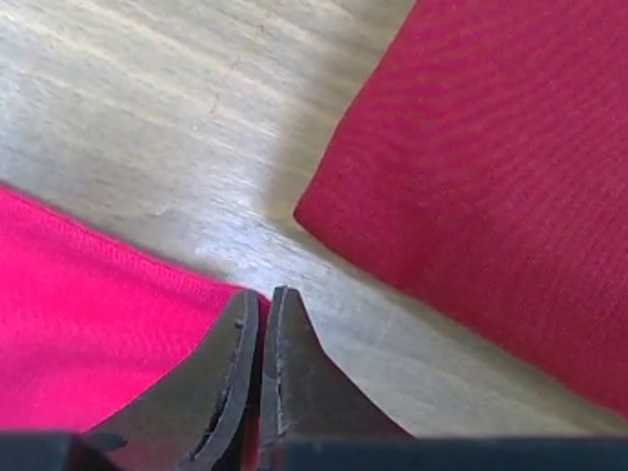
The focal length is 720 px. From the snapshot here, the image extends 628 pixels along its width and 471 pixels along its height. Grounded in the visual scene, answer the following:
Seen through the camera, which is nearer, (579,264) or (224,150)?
(579,264)

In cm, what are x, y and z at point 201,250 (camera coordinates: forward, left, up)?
(20.0, 3.1, -0.4)

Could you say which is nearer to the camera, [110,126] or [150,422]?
[150,422]

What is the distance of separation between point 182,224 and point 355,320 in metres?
0.06

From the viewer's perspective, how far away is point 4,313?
0.609ft

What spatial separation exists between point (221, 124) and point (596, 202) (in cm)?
10.1

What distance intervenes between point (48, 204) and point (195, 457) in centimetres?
13.8

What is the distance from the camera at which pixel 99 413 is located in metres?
0.19

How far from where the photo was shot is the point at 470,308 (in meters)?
0.17

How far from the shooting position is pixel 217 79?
7.92 inches

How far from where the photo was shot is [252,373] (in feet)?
0.33

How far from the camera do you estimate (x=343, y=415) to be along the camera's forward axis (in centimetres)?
8.4

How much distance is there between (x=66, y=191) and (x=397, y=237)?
0.292 feet

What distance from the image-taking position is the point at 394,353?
0.700 feet

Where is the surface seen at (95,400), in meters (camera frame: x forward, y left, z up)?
(0.193, 0.059, -0.045)

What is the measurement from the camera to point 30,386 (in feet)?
0.62

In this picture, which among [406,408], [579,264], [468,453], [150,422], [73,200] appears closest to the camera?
[468,453]

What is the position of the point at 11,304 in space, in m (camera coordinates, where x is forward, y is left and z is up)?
(0.186, 0.079, -0.018)

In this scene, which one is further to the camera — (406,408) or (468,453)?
(406,408)

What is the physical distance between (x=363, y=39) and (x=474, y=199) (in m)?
0.07

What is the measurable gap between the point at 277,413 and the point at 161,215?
12.1cm

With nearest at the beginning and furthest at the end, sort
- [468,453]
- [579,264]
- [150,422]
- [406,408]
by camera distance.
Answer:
[468,453], [150,422], [579,264], [406,408]

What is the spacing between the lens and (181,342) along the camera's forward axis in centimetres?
19.4
